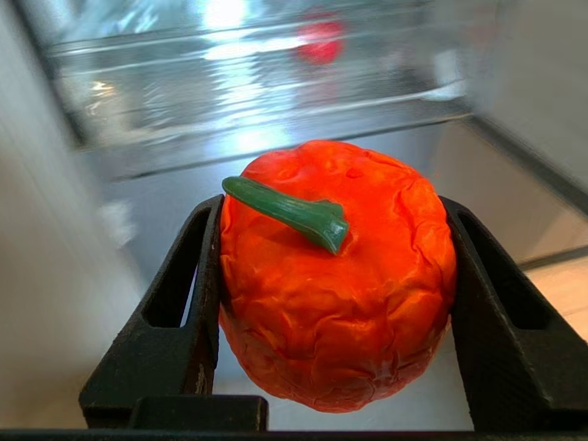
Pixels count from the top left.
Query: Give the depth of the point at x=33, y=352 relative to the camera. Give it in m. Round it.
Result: 0.96 m
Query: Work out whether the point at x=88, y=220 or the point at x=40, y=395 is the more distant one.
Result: the point at x=40, y=395
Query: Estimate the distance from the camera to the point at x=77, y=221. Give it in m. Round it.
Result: 0.74 m
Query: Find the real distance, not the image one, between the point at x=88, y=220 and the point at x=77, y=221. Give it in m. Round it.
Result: 0.02 m
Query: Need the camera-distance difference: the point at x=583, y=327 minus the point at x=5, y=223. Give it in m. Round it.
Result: 0.44 m
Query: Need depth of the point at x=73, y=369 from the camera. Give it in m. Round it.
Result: 1.04 m
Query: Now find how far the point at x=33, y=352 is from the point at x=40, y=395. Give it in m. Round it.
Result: 0.21 m
